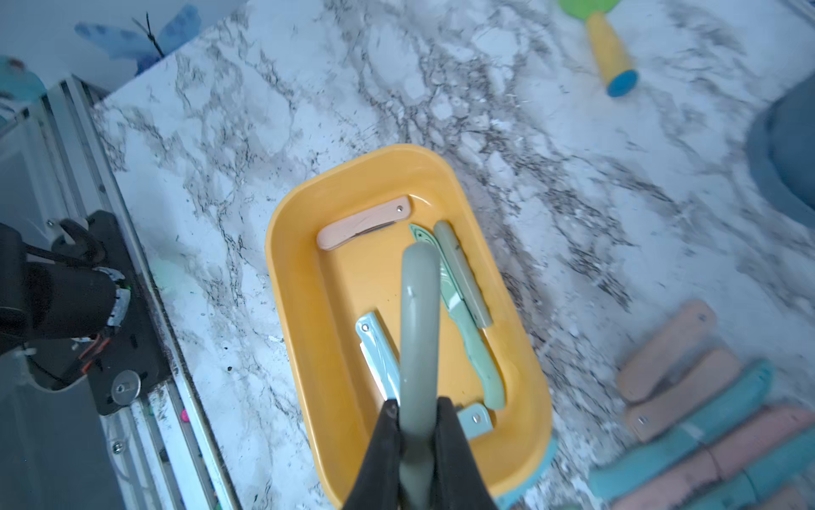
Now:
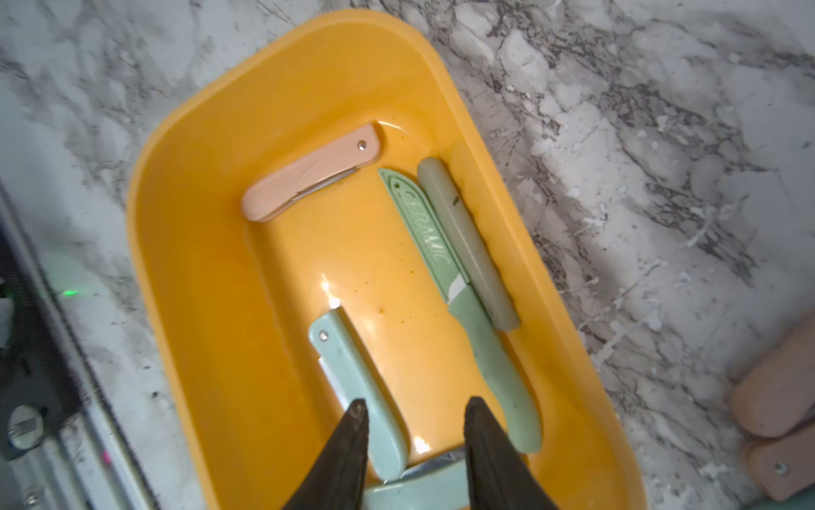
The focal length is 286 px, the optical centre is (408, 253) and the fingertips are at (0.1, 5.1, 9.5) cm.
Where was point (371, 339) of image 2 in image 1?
[395, 332]
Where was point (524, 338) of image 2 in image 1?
[495, 334]
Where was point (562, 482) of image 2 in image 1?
[517, 431]
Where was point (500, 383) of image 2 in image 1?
[479, 362]
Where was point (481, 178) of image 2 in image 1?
[473, 236]
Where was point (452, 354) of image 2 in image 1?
[449, 344]
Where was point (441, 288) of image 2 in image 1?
[445, 300]
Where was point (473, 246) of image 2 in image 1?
[466, 275]
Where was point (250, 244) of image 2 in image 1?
[318, 264]
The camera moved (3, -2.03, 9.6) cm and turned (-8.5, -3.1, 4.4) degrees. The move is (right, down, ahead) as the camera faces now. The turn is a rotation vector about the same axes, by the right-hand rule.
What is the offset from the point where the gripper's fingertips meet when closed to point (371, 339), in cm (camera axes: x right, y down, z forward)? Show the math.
In image 1: (395, 332)
Lens distortion: small
With the camera's turn undone = (395, 332) rotated by (8.5, 3.1, -4.4) degrees = (415, 288)
Shift in y = 288 - 339 = -51 px
Pixels from centre = 288 - 253 = 35 px
Depth = (focal length * move down - pixels from centre * move ahead) / shift = (286 * (-2.03) - 35 * 9.6) / (-51) = (-580.58 - 336) / (-51) = -916.58 / (-51) = 18.0 cm
Right of the camera ~ -2.4 cm
Down from the camera ~ 5.0 cm
From the fingertips = (right, down, depth) - fingertips = (-2.4, 5.0, 18.0) - (0.1, 5.1, 9.5) = (-2.5, -0.1, 8.5) cm
Is that point where the fingertips would close? no
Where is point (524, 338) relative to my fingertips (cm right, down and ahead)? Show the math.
In image 1: (495, 334)
Lens distortion: small
With the camera's turn undone = (495, 334) rotated by (8.5, 3.1, -4.4) degrees = (514, 283)
Shift in y = 283 - 338 = -55 px
Pixels from centre = 283 - 253 = 30 px
Depth = (focal length * move down - pixels from centre * move ahead) / shift = (286 * (-2.03) - 30 * 9.6) / (-55) = (-580.58 - 288) / (-55) = -868.58 / (-55) = 15.8 cm
Right of the camera ~ 6.4 cm
Down from the camera ~ 4.4 cm
From the fingertips = (right, down, depth) - fingertips = (6.4, 4.4, 15.8) - (0.1, 5.1, 9.5) = (6.3, -0.7, 6.3) cm
Is that point where the fingertips would close? no
